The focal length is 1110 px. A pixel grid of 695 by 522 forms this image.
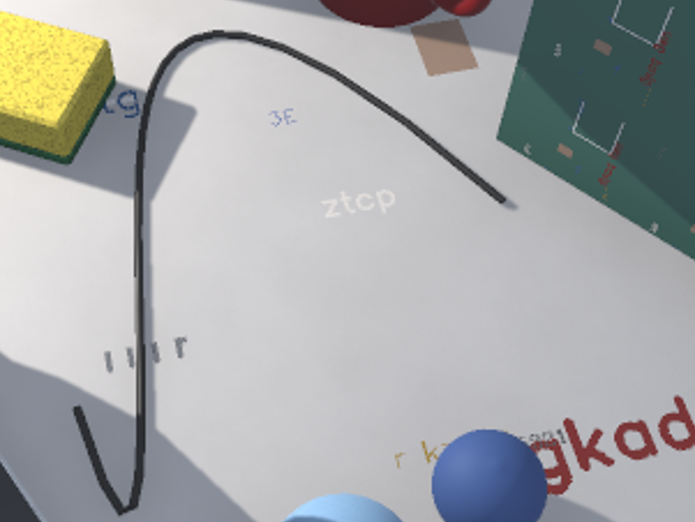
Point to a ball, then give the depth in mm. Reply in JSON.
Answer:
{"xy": [490, 486], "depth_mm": 403}

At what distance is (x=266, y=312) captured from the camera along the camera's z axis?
48.2cm

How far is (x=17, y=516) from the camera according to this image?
0.42m

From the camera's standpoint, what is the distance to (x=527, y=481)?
1.334ft

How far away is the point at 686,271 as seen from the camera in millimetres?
505

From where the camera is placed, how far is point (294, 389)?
464 mm

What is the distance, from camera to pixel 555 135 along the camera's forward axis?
0.51 metres
